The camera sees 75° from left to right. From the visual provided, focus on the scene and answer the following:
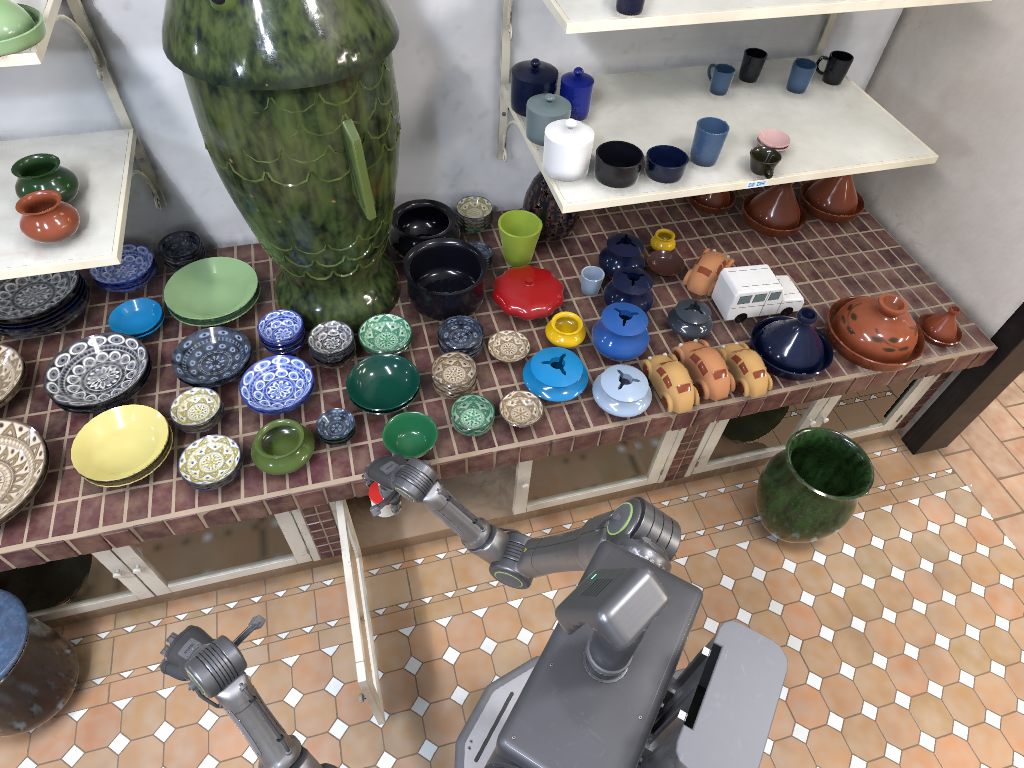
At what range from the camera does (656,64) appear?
219.2cm

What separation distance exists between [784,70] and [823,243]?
0.618m

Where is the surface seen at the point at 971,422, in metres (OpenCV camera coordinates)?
(1.868, 0.157, 2.716)

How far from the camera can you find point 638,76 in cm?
214.9

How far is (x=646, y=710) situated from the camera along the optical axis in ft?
3.105

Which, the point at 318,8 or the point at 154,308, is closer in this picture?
the point at 318,8

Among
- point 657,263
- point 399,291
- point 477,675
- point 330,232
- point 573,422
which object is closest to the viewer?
point 330,232

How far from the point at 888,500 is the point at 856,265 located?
0.873 meters

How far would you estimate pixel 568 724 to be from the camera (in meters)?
0.931

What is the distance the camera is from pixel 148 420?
1.750m

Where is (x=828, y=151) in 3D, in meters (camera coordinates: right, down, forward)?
(0.911, -0.669, 1.923)

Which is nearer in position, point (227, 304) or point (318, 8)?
point (318, 8)

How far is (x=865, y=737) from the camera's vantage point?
196.2cm

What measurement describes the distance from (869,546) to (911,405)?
546 mm

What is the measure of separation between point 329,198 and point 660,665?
1.274 meters

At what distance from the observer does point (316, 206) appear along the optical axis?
1.643 metres

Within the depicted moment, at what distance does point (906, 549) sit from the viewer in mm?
2348

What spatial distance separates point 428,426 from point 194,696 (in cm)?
107.3

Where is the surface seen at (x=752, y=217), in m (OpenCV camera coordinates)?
(0.890, -0.616, 2.473)

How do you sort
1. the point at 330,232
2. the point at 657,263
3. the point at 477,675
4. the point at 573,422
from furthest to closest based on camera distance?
1. the point at 657,263
2. the point at 477,675
3. the point at 573,422
4. the point at 330,232

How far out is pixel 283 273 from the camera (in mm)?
2060

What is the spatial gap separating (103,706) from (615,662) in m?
1.745
